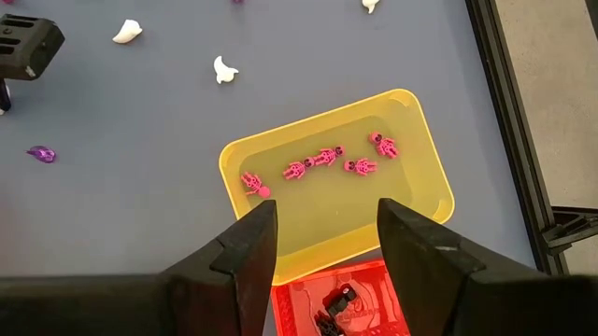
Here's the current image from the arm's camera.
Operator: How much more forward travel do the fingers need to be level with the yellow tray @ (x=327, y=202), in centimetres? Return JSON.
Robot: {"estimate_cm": 19.3}
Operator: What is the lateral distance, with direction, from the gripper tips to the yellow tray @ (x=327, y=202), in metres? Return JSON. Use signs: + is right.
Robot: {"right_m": 0.021}
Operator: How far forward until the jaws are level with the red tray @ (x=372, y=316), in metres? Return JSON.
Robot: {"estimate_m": 0.147}
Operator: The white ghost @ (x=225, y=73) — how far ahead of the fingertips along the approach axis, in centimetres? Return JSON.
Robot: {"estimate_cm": 23.7}
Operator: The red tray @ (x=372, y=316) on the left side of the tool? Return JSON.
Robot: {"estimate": false}
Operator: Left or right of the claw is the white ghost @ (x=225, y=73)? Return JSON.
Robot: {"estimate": "left"}
